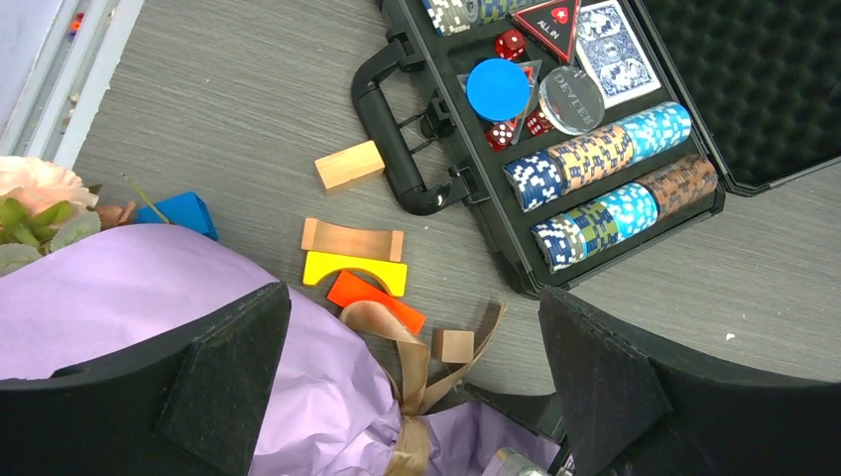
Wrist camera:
If the goal is alignment with the tan ribbon @ (x=366, y=316), is the correct sideways move for the gripper right or left? Format: JSON

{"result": "left"}

Does the lilac paper @ (x=147, y=277) lie farther from the camera than the orange block @ (x=351, y=292), or closer to it? Format: JSON

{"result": "closer"}

The tan ribbon @ (x=366, y=316) doesn't move. Which way, right or left, does the lilac paper @ (x=147, y=277) need to travel in the image to reach it? Format: JSON

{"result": "right"}

